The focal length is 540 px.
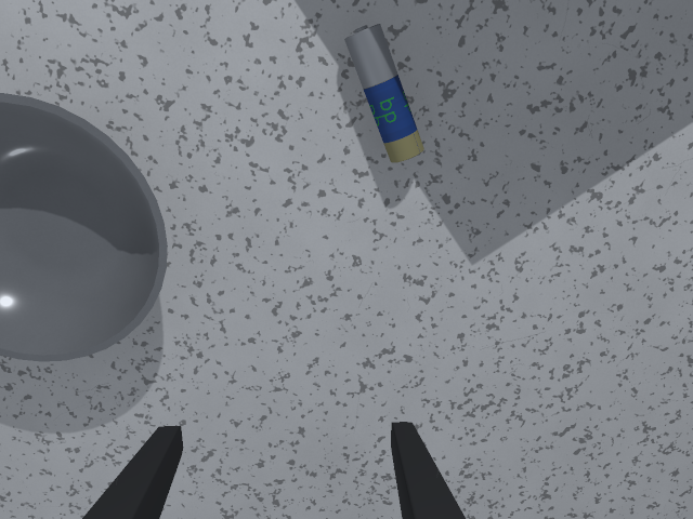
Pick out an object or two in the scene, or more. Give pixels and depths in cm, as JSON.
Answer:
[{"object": "battery", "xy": [384, 93], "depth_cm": 20.0}, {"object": "bowl", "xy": [72, 236], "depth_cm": 22.3}]

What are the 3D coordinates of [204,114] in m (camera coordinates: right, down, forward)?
(-0.056, -0.058, 0.212)

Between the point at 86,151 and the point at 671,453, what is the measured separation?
32.0 centimetres

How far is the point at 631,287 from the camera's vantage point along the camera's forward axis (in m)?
0.250

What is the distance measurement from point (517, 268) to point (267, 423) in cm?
14.1

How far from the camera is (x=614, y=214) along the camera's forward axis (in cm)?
23.7

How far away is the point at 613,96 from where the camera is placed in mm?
219

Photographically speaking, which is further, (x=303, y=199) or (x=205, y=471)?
(x=205, y=471)

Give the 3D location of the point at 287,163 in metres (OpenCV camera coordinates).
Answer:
(-0.024, -0.040, 0.221)

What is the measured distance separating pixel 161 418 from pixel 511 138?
20.7cm

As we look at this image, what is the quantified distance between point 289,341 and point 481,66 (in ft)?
0.474

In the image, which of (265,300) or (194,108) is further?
(265,300)

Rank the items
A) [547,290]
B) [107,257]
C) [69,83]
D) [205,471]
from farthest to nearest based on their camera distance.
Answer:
[205,471] > [547,290] > [107,257] > [69,83]

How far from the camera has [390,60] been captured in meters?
0.198

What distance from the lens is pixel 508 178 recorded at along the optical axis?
228 mm

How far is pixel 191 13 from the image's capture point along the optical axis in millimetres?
200

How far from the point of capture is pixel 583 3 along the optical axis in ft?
0.676

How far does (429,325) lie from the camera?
0.251 metres
